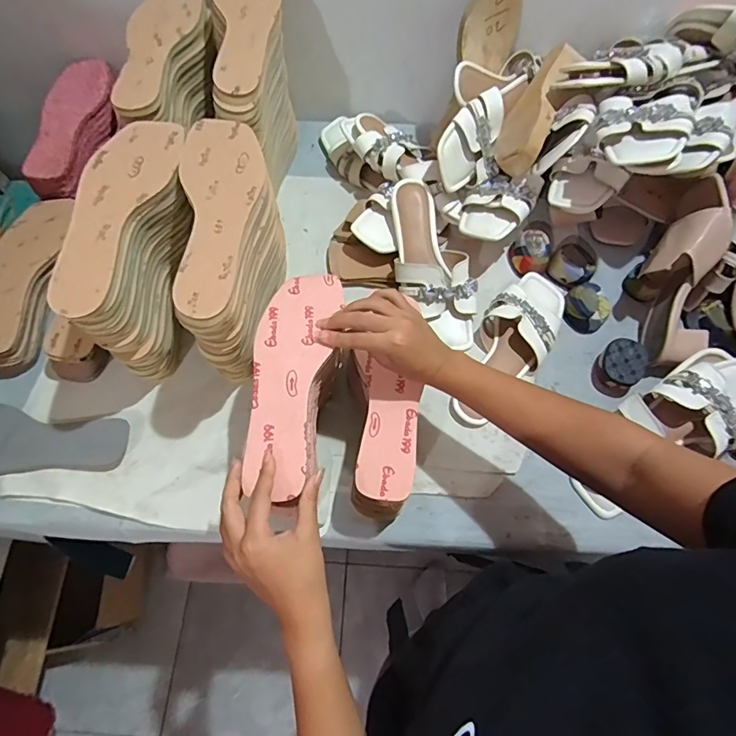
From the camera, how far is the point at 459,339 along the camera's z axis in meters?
0.606

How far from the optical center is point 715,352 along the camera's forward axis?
1.775 ft

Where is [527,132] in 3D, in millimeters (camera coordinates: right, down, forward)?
(203, -299, 578)

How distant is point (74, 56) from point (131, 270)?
20.41 inches

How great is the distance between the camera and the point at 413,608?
113.7 cm

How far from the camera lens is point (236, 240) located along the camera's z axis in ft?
1.411

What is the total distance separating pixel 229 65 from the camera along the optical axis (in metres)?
0.499

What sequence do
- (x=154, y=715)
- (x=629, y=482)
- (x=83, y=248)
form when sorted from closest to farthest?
(x=629, y=482) → (x=83, y=248) → (x=154, y=715)

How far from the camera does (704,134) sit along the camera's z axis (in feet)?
1.752

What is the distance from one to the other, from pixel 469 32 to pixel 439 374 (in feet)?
1.564

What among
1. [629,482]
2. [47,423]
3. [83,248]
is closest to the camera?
[629,482]

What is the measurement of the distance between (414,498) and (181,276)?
348 millimetres

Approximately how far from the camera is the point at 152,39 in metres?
0.547

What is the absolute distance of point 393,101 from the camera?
75.3 centimetres

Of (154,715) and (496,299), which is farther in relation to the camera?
(154,715)

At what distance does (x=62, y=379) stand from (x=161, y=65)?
0.404m

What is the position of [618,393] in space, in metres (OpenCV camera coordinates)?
(0.322, 0.033, 0.585)

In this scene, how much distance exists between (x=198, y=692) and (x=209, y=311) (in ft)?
3.688

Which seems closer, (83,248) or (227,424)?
(83,248)

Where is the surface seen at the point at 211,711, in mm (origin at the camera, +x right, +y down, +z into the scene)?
(-373, 819, 1085)

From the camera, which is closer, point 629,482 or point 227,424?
point 629,482

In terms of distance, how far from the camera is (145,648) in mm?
1104

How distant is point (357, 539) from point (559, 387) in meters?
0.323
